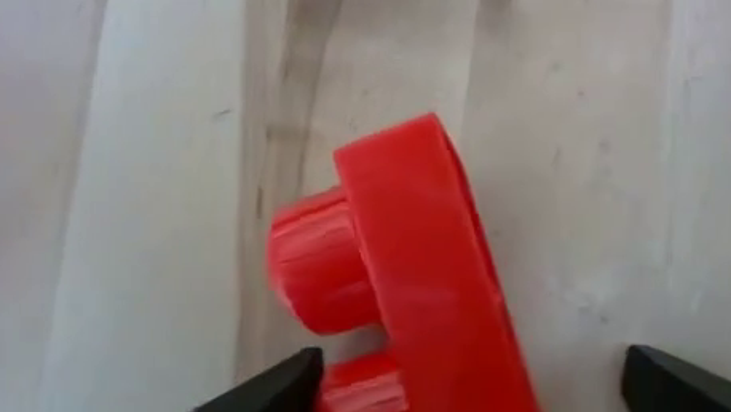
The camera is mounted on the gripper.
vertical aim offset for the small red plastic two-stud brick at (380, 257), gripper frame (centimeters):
up 3.2
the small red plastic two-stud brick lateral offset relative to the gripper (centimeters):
left 1.8
